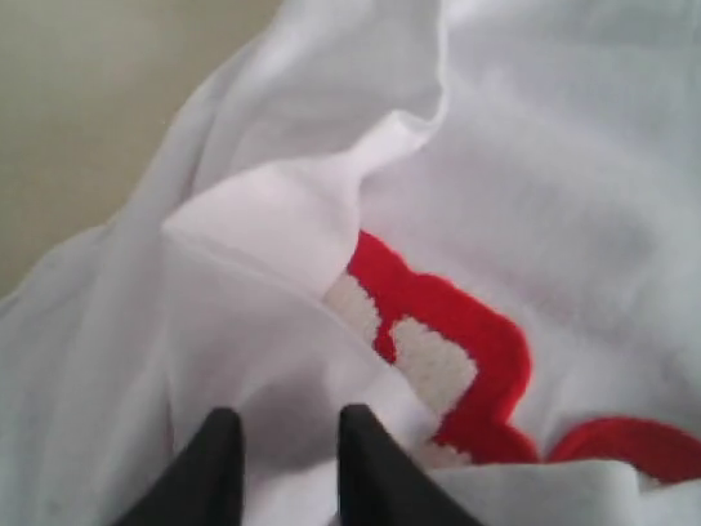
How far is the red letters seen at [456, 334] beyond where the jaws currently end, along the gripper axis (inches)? 1.6 inches
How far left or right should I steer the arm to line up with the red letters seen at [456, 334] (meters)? 0.043 meters to the right
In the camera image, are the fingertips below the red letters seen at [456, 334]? yes
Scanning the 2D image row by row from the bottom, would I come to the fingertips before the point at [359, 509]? no
